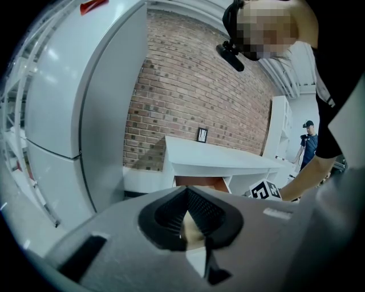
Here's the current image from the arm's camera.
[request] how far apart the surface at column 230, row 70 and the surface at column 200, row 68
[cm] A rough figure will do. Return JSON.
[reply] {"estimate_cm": 46}
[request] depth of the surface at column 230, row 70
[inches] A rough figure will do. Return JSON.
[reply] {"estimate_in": 33}
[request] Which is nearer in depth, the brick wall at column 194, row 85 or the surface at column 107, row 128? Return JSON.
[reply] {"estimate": "surface at column 107, row 128"}
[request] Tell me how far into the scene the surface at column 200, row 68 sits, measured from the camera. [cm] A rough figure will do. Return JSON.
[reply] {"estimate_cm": 75}
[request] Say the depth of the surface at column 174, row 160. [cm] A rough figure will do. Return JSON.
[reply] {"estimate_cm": 26}
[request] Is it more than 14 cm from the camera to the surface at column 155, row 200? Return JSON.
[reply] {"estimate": false}
